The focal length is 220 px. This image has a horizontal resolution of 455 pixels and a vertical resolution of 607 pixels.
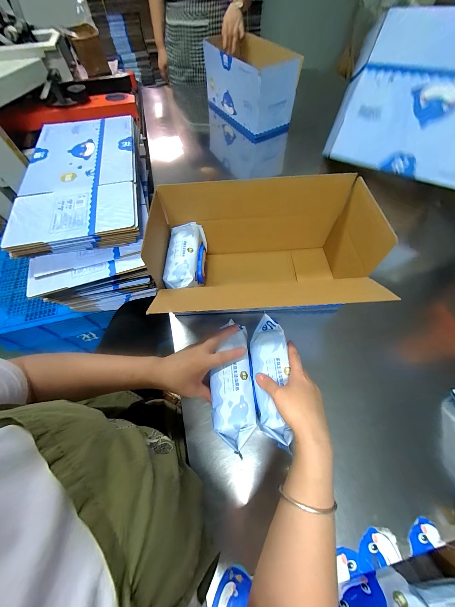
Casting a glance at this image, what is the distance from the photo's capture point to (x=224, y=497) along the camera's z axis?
1.217 feet

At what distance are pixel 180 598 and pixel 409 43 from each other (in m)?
1.083

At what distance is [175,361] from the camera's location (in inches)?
14.46

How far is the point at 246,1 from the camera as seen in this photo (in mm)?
994

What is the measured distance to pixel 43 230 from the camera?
547mm

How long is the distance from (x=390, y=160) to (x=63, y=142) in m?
1.092

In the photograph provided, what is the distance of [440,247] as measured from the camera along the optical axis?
3.716ft

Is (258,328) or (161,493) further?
(258,328)

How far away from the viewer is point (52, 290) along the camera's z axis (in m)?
0.547

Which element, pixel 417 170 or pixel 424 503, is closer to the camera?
pixel 424 503

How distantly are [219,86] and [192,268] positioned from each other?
1092 millimetres

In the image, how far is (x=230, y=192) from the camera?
1.534ft

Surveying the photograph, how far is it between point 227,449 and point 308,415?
0.202 meters

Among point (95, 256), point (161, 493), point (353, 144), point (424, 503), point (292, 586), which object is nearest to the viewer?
point (161, 493)

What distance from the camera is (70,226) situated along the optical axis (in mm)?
549

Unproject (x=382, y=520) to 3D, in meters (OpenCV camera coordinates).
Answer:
(0.250, 0.352, 0.356)

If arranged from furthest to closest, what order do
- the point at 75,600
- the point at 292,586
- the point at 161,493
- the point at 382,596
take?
the point at 382,596 → the point at 292,586 → the point at 161,493 → the point at 75,600

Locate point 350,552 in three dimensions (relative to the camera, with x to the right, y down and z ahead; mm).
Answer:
(192, 389, 343)

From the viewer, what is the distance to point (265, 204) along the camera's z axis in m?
0.501

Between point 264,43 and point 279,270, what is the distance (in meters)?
1.191

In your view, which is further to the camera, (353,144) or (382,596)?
(353,144)

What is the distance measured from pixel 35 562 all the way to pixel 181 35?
6.534 feet

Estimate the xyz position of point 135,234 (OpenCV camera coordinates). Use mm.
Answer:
(-238, -179, 567)
